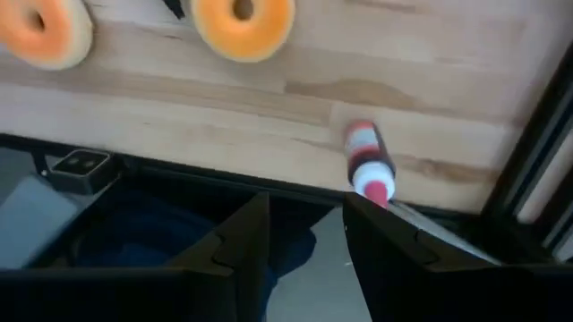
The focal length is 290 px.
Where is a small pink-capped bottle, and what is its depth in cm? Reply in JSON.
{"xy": [368, 164], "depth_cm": 20.8}
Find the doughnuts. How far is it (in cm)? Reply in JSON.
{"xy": [243, 27], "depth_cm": 23.2}
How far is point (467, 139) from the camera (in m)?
0.282
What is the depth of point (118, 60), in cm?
28.2
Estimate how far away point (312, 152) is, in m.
0.308
